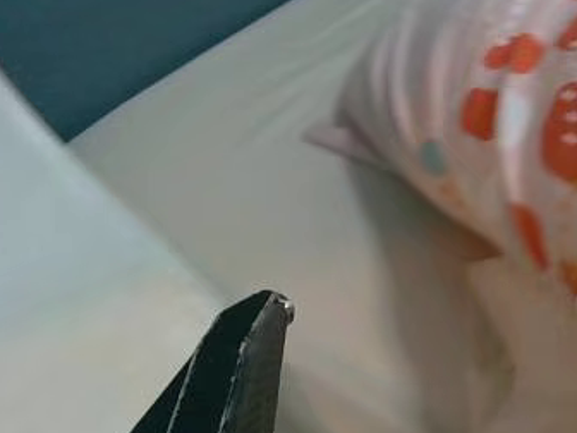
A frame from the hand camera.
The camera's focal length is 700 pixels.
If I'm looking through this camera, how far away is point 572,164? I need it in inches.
about 8.7in
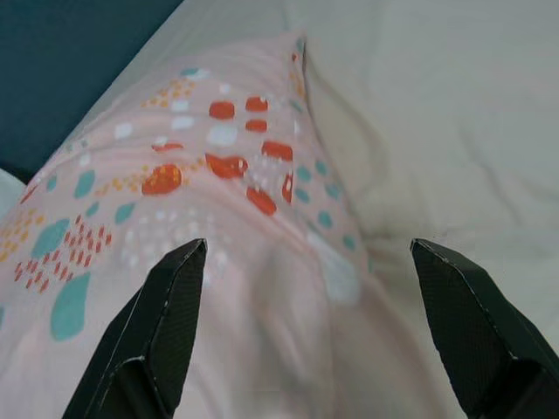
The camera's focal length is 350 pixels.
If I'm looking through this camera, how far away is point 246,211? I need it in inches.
about 8.4in
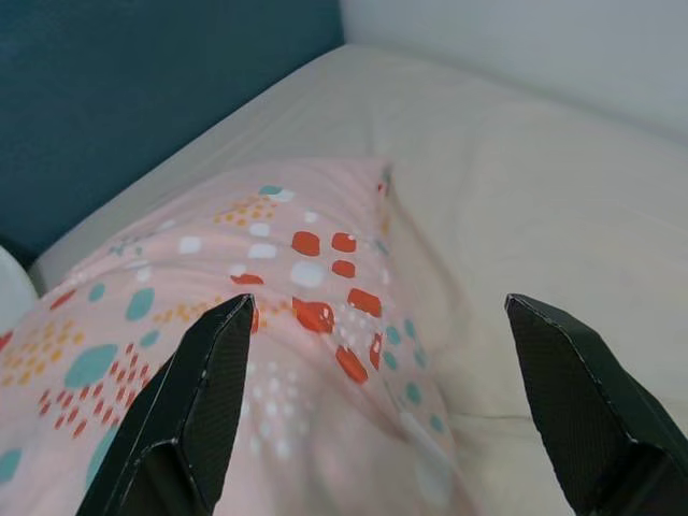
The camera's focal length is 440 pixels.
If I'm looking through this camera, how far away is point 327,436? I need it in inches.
about 7.8in
